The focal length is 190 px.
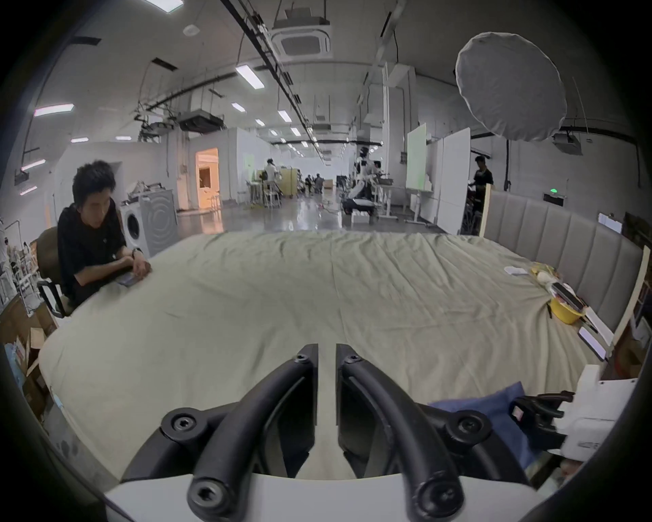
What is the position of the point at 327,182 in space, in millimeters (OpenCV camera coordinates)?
(43, -2865, 6626)

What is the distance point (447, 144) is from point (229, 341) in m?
3.903

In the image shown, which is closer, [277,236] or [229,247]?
[229,247]

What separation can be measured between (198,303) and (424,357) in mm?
515

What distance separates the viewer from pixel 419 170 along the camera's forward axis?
3.455 m

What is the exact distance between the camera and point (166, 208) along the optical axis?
6.069 ft

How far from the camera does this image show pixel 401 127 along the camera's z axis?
4.722 meters

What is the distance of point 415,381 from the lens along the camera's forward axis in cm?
24.4

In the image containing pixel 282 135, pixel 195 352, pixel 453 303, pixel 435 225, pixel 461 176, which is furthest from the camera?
pixel 282 135

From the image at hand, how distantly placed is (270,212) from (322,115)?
4947 millimetres

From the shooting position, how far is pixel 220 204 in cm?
608.3

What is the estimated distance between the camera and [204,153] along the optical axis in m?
5.540

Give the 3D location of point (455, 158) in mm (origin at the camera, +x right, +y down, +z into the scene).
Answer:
(2063, -1651, 2352)

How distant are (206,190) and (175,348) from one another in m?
7.618

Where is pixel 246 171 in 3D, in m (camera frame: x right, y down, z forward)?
(-2.962, -3.378, 6.311)

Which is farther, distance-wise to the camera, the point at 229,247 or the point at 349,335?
the point at 229,247

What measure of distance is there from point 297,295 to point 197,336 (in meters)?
0.254

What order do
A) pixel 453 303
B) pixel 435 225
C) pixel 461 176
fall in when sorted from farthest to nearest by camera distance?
pixel 435 225 > pixel 461 176 > pixel 453 303

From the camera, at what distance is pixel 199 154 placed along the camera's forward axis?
18.070ft

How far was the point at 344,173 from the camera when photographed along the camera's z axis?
6721 millimetres

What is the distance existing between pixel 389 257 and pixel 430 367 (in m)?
0.492

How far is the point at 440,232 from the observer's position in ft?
10.201

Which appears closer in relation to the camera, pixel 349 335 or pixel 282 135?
pixel 349 335
